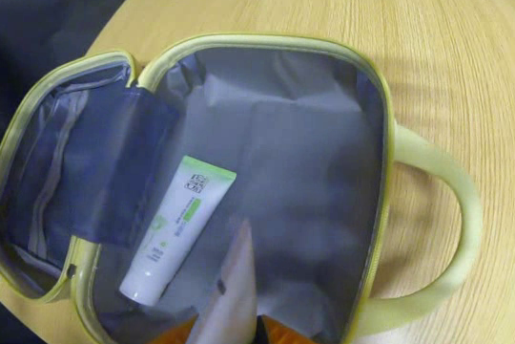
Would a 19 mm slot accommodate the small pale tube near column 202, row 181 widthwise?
No.
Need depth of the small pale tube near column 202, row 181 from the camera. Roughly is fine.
Approx. 28 cm.
